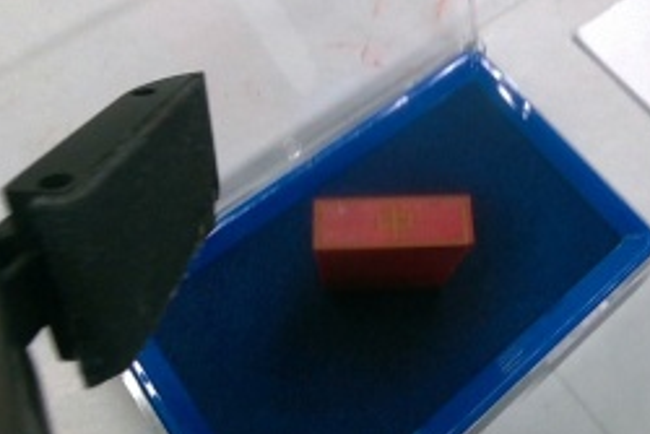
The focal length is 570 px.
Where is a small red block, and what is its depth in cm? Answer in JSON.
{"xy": [393, 237], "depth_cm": 11.3}
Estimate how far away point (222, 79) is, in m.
0.188
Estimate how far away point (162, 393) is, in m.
0.135
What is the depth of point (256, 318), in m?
0.145
